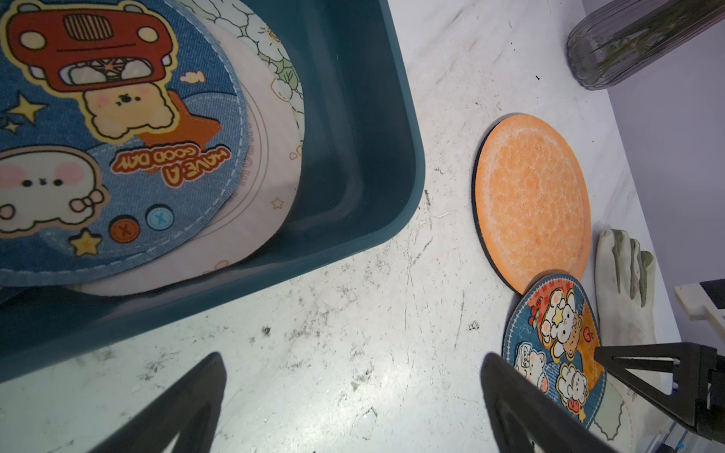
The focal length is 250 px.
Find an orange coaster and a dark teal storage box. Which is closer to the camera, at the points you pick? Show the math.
Orange coaster: at (532, 216), depth ≈ 30.4 cm
Dark teal storage box: at (363, 162), depth ≈ 21.2 cm
Depths: 21.2 < 30.4
Closer to the camera: dark teal storage box
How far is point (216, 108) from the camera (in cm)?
16.9
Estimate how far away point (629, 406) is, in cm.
33.9
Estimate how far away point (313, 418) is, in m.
0.188
